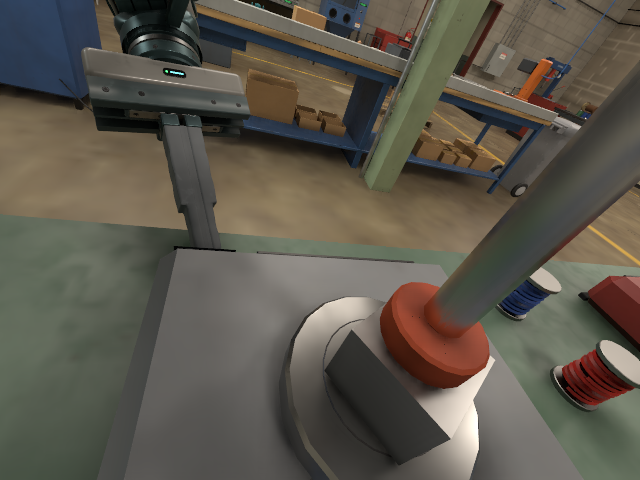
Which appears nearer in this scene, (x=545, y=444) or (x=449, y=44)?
(x=545, y=444)

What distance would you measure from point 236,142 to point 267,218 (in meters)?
1.023

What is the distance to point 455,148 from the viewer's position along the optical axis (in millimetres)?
3188

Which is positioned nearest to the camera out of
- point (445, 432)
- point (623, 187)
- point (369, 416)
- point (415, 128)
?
point (623, 187)

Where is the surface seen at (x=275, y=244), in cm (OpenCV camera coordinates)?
(-5.1, 0.5, 32.3)

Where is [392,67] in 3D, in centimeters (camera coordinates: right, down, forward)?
(54.5, -129.8, 211.4)

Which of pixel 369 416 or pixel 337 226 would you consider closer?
pixel 369 416

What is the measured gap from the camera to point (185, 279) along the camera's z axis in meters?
0.184

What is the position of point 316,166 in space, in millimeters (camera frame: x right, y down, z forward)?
(-31, -652, 2492)

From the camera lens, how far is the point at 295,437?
0.417 feet

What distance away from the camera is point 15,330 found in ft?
0.616

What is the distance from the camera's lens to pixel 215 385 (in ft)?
0.471

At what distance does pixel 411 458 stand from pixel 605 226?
5074 millimetres

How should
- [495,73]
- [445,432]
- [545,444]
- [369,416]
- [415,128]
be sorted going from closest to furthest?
[445,432]
[369,416]
[545,444]
[415,128]
[495,73]

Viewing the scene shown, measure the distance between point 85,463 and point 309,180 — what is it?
7.206 feet

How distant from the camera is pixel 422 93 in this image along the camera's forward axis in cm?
196.9

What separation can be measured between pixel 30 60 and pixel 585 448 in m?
2.925

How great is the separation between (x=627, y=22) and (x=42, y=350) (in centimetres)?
1257.7

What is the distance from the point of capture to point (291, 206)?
1.918 meters

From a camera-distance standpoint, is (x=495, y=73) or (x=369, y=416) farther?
(x=495, y=73)

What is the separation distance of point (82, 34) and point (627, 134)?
2892 millimetres

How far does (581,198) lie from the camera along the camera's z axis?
7.0cm

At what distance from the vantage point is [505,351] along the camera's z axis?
30.2 cm
